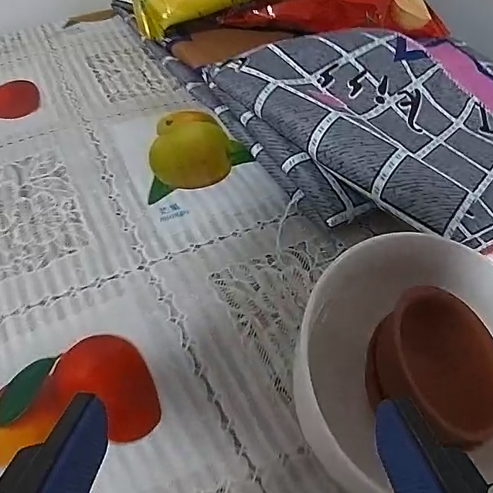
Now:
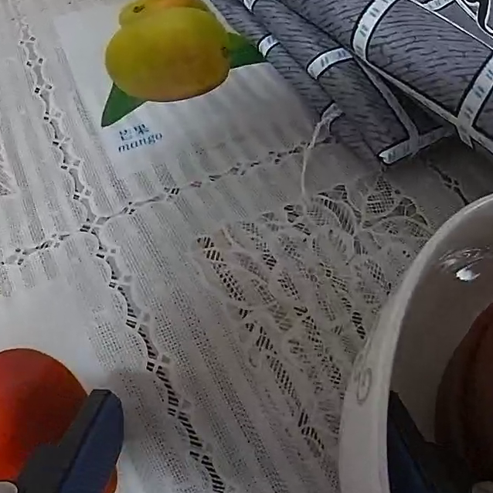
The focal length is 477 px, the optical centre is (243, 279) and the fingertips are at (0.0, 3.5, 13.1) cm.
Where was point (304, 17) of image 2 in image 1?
[279, 132]
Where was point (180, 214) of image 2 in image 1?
[201, 260]
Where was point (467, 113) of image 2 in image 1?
[376, 191]
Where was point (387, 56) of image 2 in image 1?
[328, 157]
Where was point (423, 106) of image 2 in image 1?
[353, 188]
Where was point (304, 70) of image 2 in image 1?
[280, 167]
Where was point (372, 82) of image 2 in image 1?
[322, 174]
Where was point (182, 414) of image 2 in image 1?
[203, 375]
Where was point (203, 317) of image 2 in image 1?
[215, 318]
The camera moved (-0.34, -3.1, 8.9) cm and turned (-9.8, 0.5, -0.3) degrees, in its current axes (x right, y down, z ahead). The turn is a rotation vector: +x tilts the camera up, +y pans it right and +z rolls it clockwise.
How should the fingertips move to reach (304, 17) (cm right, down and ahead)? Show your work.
Same point in image 1: (279, 132)
Lens distortion: too large to triangulate
Depth by eye ~ 15.5 cm
Right of the camera ~ 2.2 cm
Down from the camera ~ -9.6 cm
From the fingertips = (right, down, depth) - fingertips = (2.2, -9.6, 15.5) - (0.0, 3.5, 13.1) = (2.2, -13.1, 2.4) cm
Between the fingers? no
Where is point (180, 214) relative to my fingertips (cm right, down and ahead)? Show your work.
Same point in image 1: (201, 260)
Lens distortion: small
Without the rotation = (201, 260) rotated by (9.8, -0.5, 0.3) degrees = (196, 177)
Parallax in y = 177 - 214 = -37 px
Pixels from centre = 177 - 279 = -102 px
Depth = (focal length * move down - pixels from centre * move ahead) / parallax = (477 * (-3.1) - (-102) * 8.9) / (-37) = (-1478.7 - (-907.8)) / (-37) = -570.9 / (-37) = 15.4 cm
Right of the camera = (x - centre x) * depth / focal length = (180 - 243) * 15.4 / 477 = -2.0 cm
Down from the camera = (y - centre y) * depth / focal length = (214 - 279) * 15.4 / 477 = -2.1 cm
From the fingertips = (right, down, depth) - fingertips = (-2.0, -2.1, 15.4) - (0.0, 3.5, 13.1) = (-2.0, -5.6, 2.3) cm
Between the fingers? no
